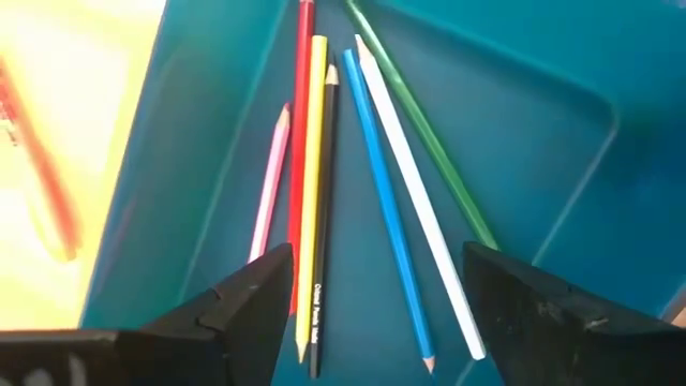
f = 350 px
For alignment with the red pencil at (306, 19), what lateral step should the arm take? Reply in plain English.

Something like 3 cm to the left.

I'm trying to aim at the black pencil at (332, 73) — tell me the sideways and up/down shift. Reply in plain English.

Go 2 cm to the left and 5 cm up.

Looking through the gripper camera, what's the vertical distance between the gripper's aim line and the blue tray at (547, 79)? Reply in plain English.

Move 5 cm up.

For the blue tray, what's the left/right correction for the gripper? Reply in plain English.

I'd say 8 cm to the right.

up or down, gripper frame, gripper line to the red pencil at (306, 19), how far
Reply in plain English.

Nudge it 8 cm up.

